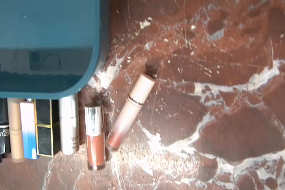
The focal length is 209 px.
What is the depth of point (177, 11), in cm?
22.3
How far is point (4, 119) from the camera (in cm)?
27.5
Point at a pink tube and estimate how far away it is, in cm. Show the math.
Pixel: (131, 110)
Edges: (109, 149), (148, 76)
Size in the image = √((148 - 109)² + (149 - 76)²) = 83 px
Actual size ≈ 9.4 cm
Depth = focal length · actual size / size in the image = 209 · 9.4 / 83 = 23.7 cm
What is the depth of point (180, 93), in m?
0.236
